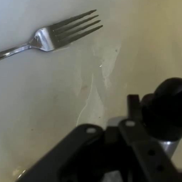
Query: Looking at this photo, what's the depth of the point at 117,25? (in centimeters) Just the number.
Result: 32.8
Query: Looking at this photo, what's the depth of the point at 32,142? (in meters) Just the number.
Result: 0.293
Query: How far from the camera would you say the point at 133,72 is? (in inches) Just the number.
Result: 13.2
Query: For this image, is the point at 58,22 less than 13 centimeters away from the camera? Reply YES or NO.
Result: NO
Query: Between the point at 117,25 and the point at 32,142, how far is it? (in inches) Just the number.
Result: 6.8
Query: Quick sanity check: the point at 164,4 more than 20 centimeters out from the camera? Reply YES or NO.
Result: YES
